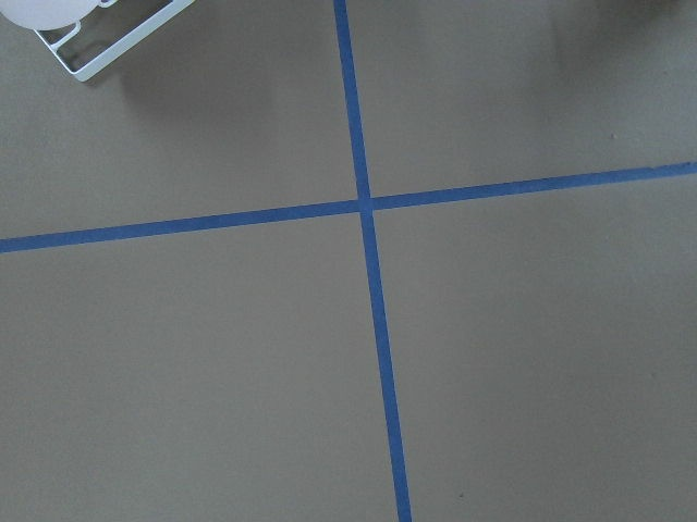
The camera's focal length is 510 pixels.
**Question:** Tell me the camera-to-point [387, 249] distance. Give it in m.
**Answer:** 0.385 m

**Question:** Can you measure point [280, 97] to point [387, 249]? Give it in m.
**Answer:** 0.142 m

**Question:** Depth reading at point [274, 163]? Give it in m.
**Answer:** 0.384 m

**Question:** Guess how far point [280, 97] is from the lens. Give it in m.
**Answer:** 0.388 m

